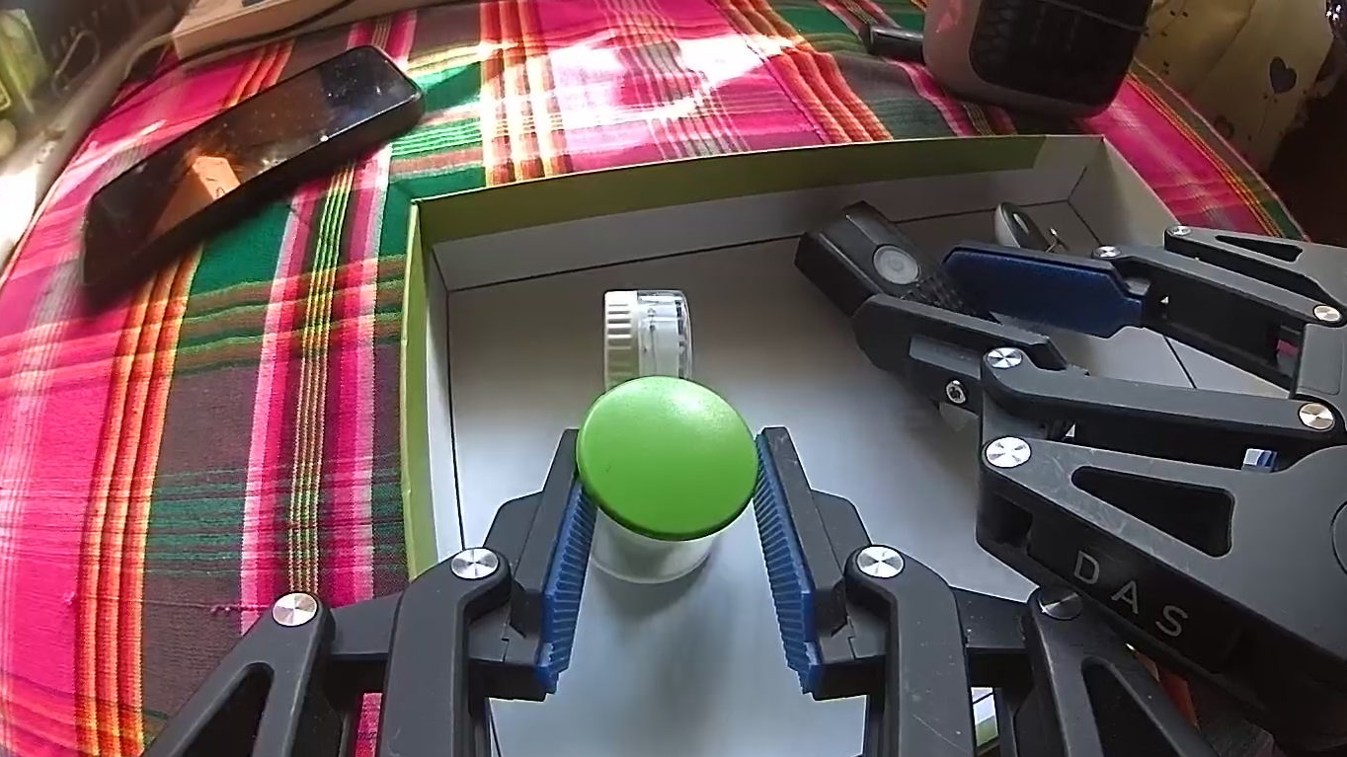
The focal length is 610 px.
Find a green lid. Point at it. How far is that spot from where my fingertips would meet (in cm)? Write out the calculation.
Where the fingertips would meet: pixel (671, 450), depth ≈ 13.1 cm
Green lid: pixel (664, 456), depth ≈ 10.1 cm
Ahead = object depth - fingertip depth = 10.1 - 13.1 = -3.0 cm
Right of the fingertips ≈ -0.1 cm
Down from the fingertips ≈ -0.7 cm
Straight-line distance = √(ahead² + right² + down²) = √((-3.0)² + (-0.1)² + (-0.7)²) = 3.1 cm
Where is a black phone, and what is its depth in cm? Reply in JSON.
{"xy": [340, 109], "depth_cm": 21.0}
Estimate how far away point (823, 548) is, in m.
0.081
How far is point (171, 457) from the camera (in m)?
0.126
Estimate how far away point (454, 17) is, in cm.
28.4
